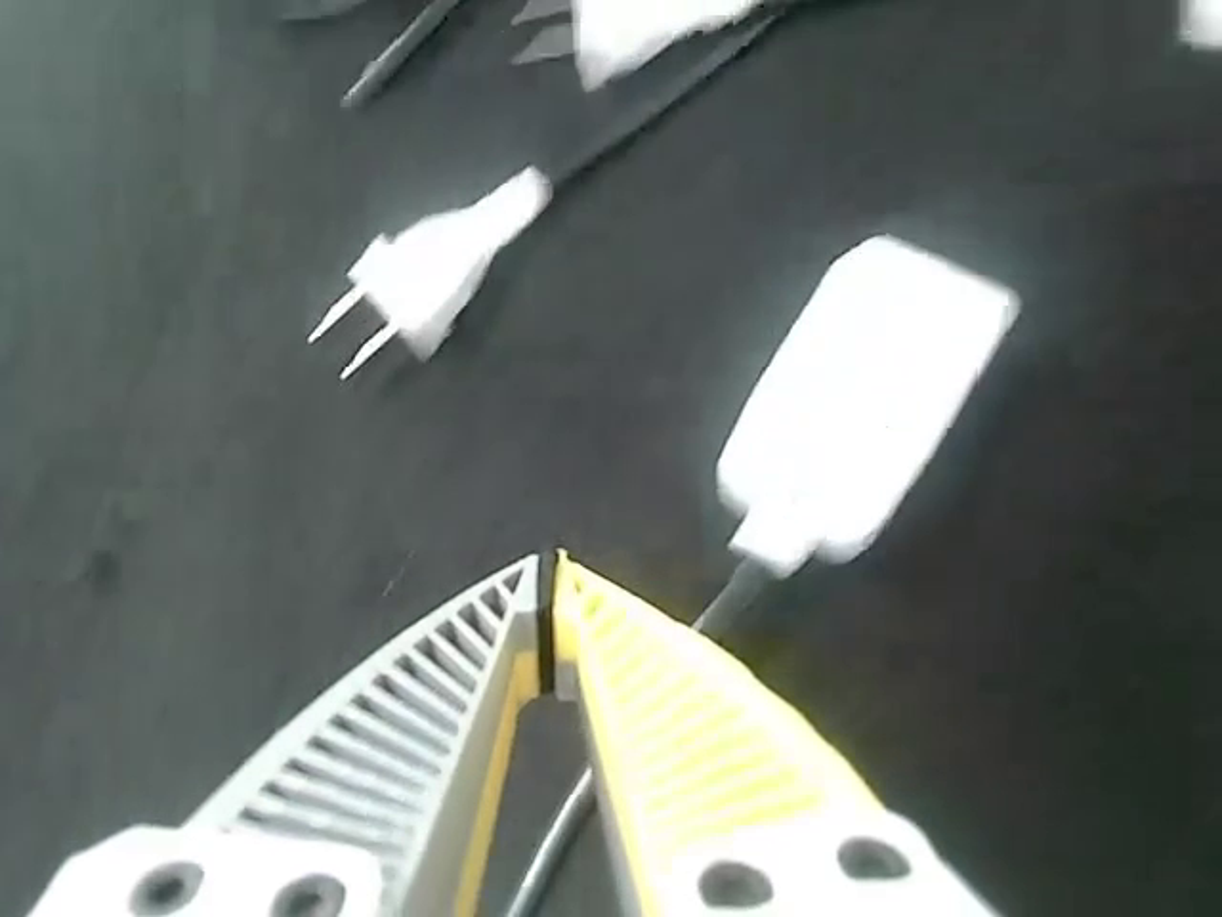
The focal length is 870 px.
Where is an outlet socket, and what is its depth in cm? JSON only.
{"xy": [869, 402], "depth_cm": 15.0}
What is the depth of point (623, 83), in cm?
20.5
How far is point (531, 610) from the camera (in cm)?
11.5
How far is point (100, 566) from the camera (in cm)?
19.3
